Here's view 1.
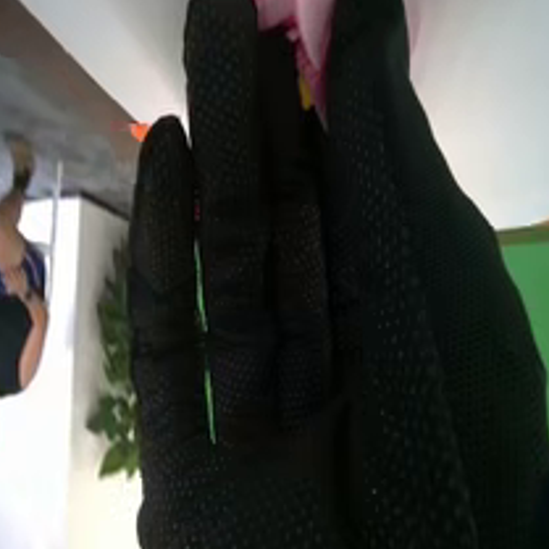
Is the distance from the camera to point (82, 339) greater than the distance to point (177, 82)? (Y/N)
Y
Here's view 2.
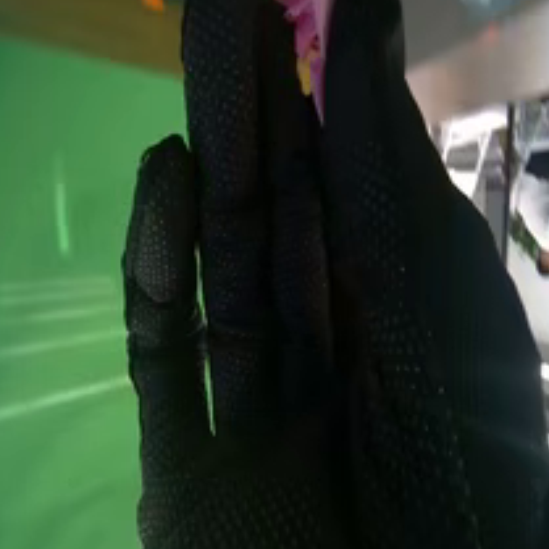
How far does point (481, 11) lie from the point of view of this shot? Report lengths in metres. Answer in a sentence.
By my estimate, point (481, 11) is 0.27 meters from the camera.
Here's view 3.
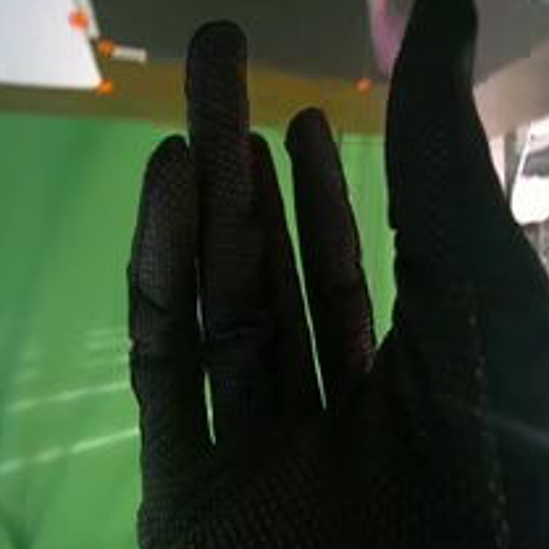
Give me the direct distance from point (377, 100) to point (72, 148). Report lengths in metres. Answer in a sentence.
The 3D distance between point (377, 100) and point (72, 148) comes to 0.39 meters.
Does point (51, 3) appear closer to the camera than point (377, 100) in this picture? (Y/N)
Y
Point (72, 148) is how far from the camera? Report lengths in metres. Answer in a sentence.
Seen from the camera, point (72, 148) lies at a depth of 0.36 meters.
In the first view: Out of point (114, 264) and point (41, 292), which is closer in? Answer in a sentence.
Comparing point (114, 264) with point (41, 292), the nearer to the camera is point (41, 292).
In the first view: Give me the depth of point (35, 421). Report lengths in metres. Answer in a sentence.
Point (35, 421) is at a depth of 2.45 meters.
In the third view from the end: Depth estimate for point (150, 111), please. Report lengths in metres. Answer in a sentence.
Seen from the camera, point (150, 111) lies at a depth of 0.14 meters.
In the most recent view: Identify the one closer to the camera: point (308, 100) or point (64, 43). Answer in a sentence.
The nearer to the camera, of point (308, 100) and point (64, 43), is point (64, 43).
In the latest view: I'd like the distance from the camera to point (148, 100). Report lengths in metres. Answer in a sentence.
In camera coordinates, point (148, 100) has a depth of 0.34 meters.
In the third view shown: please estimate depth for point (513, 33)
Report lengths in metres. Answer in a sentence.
The image puts point (513, 33) at a depth of 0.28 meters.
